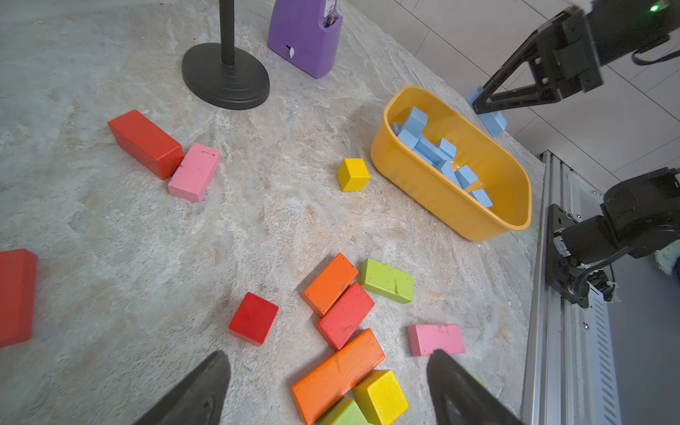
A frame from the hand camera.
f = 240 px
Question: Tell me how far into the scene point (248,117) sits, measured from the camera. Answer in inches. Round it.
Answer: roughly 12 in

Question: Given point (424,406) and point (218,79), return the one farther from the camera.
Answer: point (218,79)

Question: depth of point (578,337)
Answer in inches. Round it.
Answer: roughly 13 in

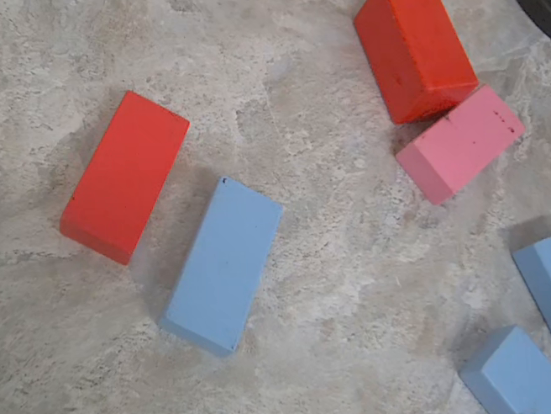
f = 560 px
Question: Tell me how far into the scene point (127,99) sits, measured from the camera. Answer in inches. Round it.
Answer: roughly 8 in

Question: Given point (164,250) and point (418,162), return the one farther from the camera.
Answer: point (418,162)

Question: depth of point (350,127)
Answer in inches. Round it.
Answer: roughly 10 in

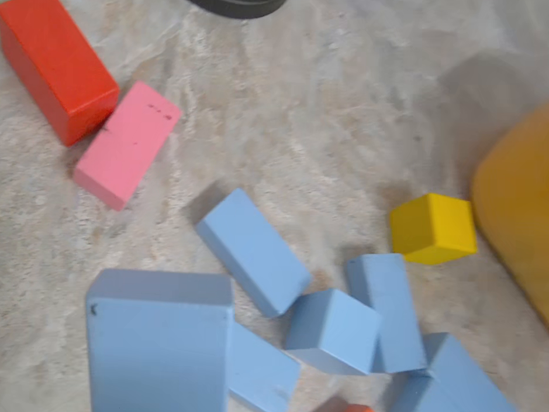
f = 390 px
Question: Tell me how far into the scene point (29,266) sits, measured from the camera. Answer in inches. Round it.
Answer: roughly 6 in

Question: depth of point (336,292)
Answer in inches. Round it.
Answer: roughly 8 in

